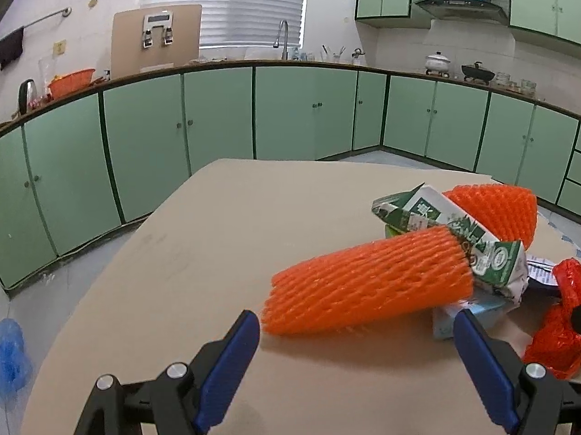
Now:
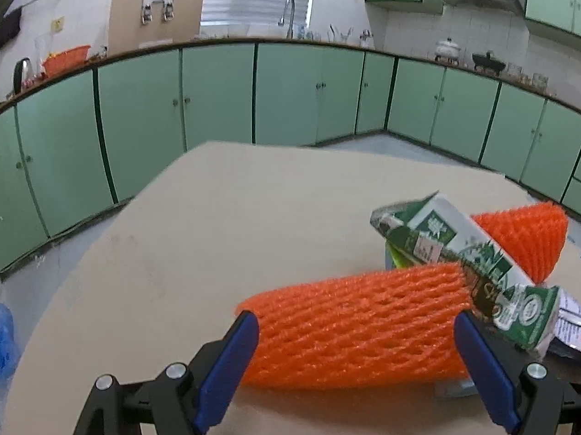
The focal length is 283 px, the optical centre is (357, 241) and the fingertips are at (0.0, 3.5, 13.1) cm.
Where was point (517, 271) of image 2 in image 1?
[489, 235]
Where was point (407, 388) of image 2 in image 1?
[405, 322]
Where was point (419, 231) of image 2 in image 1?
[411, 212]
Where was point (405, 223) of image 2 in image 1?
[399, 207]
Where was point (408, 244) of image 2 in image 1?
[402, 222]
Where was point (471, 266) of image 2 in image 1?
[453, 232]
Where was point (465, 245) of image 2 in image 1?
[447, 220]
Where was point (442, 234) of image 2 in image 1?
[429, 214]
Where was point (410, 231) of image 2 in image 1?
[404, 212]
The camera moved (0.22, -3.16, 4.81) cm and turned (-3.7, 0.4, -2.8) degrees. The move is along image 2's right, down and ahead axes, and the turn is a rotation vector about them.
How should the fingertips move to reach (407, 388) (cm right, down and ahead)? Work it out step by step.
In image 1: (405, 322)
Lens distortion: too large to triangulate
Depth ≈ 14.3 cm
Right of the camera ≈ 2.8 cm
Down from the camera ≈ 8.3 cm
From the fingertips = (right, down, depth) - fingertips = (2.8, 8.3, 14.3) - (0.0, 3.5, 13.1) = (2.8, 4.8, 1.2) cm
Would closing now pinch that exact spot? no
